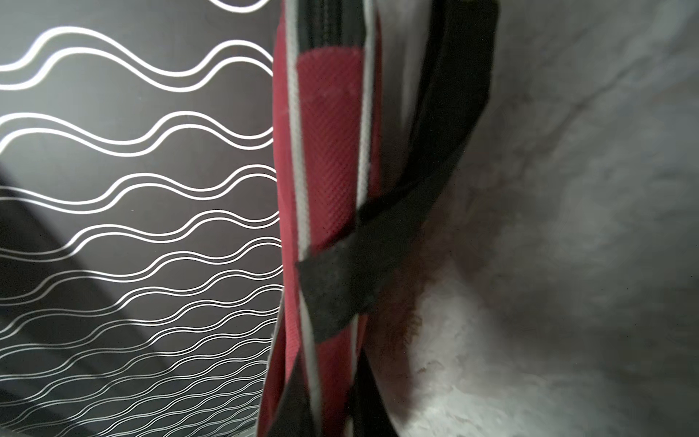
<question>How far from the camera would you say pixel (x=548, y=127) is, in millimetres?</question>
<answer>61</answer>
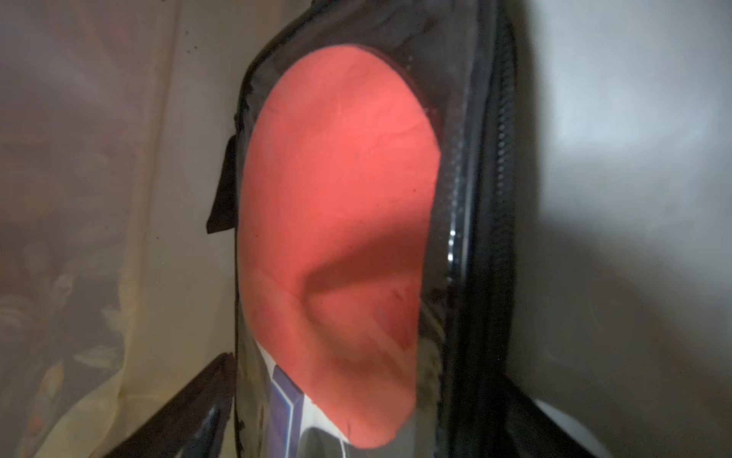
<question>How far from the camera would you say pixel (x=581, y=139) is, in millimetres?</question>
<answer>68</answer>
